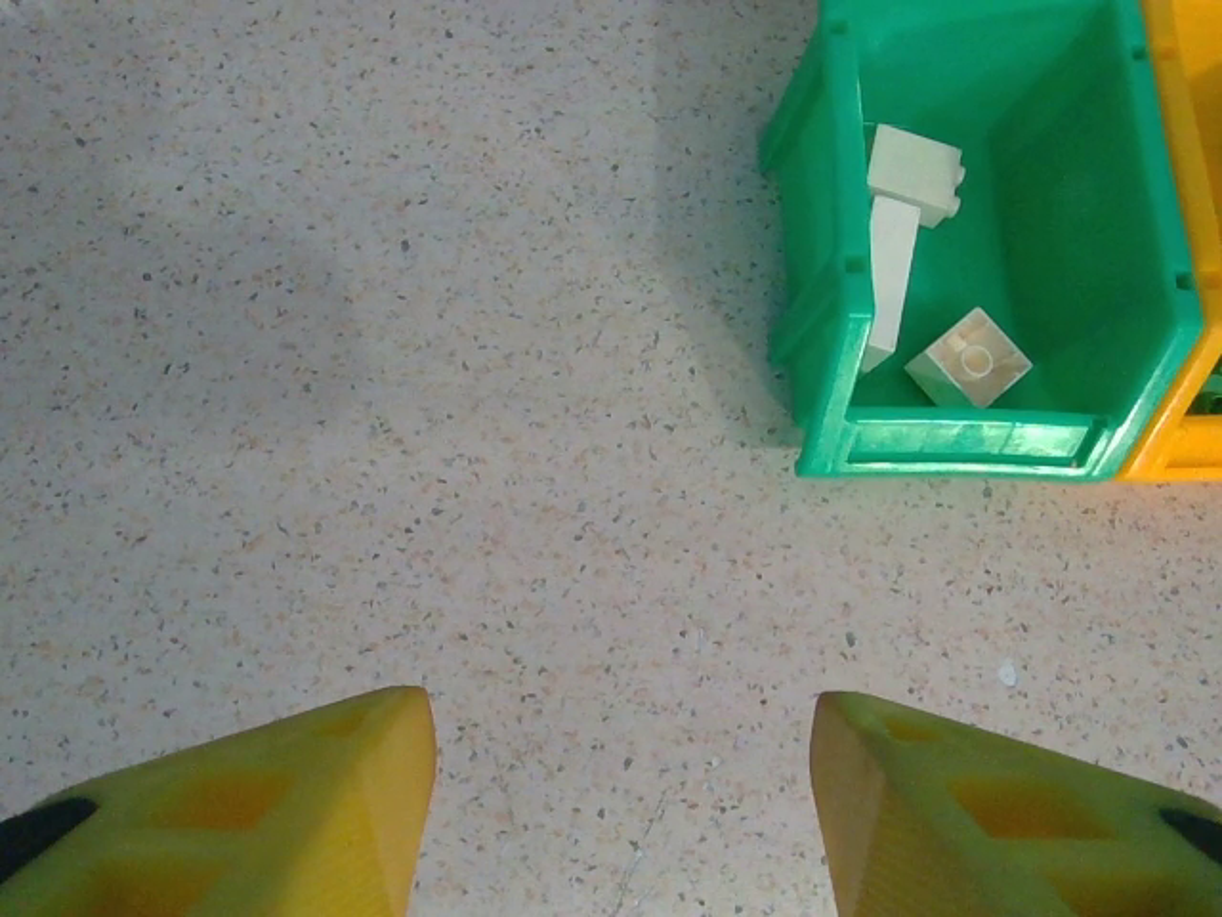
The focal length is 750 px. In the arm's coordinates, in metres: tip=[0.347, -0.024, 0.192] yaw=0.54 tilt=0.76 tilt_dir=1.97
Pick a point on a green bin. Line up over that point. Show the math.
Green bin: pixel (1066, 243)
Spot straight below the gripper: (556, 689)
Gap right in the picture: about 0.195 m
Gap up in the picture: about 0.169 m
Picture right, in the arm's axes = (cos(yaw), sin(yaw)) = (cos(0.54), sin(0.54)) = (0.858, 0.514)
Picture up, in the arm's axes = (-sin(yaw), cos(yaw)) = (-0.514, 0.858)
Move = gap right * picture right + gap up * picture up = 0.195 * (0.858, 0.514) + 0.169 * (-0.514, 0.858) = (0.080, 0.245) m
Target = tip + move = (0.347, -0.024) + (0.080, 0.245) = (0.427, 0.221) m
Distance to move = sqrt(0.080^2 + 0.245^2) = 0.258 m
Lined up before the move (within 0.02 m)? 0.258 >= 0.02, so no
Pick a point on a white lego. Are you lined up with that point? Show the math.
White lego: pixel (974, 363)
Spot straight below the gripper: (556, 689)
Gap right in the picture: about 0.160 m
Gap up in the picture: about 0.123 m
Picture right, in the arm's axes = (cos(yaw), sin(yaw)) = (cos(0.54), sin(0.54)) = (0.858, 0.514)
Picture up, in the arm's axes = (-sin(yaw), cos(yaw)) = (-0.514, 0.858)
Move = gap right * picture right + gap up * picture up = 0.160 * (0.858, 0.514) + 0.123 * (-0.514, 0.858) = (0.074, 0.188) m
Target = tip + move = (0.347, -0.024) + (0.074, 0.188) = (0.421, 0.164) m
Distance to move = sqrt(0.074^2 + 0.188^2) = 0.202 m
Lined up (within 0.02 m)? 0.202 >= 0.02, so no
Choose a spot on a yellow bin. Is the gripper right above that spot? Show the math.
Yellow bin: pixel (1180, 440)
Spot straight below the gripper: (556, 689)
Gap right in the picture: about 0.223 m
Gap up in the picture: about 0.088 m
Picture right, in the arm's axes = (cos(yaw), sin(yaw)) = (cos(0.54), sin(0.54)) = (0.858, 0.514)
Picture up, in the arm's axes = (-sin(yaw), cos(yaw)) = (-0.514, 0.858)
Move = gap right * picture right + gap up * picture up = 0.223 * (0.858, 0.514) + 0.088 * (-0.514, 0.858) = (0.146, 0.190) m
Target = tip + move = (0.347, -0.024) + (0.146, 0.190) = (0.493, 0.166) m
Distance to move = sqrt(0.146^2 + 0.190^2) = 0.240 m
Lined up (within 0.02 m)? 0.240 >= 0.02, so no
